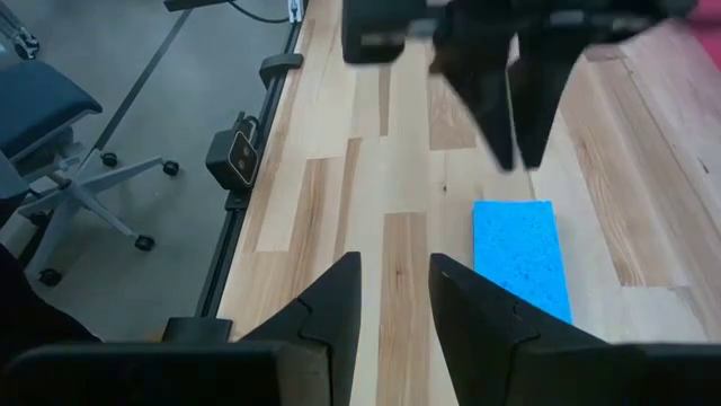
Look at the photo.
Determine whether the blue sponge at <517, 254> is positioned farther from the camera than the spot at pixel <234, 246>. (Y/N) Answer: N
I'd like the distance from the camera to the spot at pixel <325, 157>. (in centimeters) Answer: 41.0 cm.
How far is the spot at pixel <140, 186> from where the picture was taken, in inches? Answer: That's 72.8 in.
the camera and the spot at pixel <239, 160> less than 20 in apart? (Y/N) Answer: Y
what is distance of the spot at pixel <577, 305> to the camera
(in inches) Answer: Depth: 10.6 in.
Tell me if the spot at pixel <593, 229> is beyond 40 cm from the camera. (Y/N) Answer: N
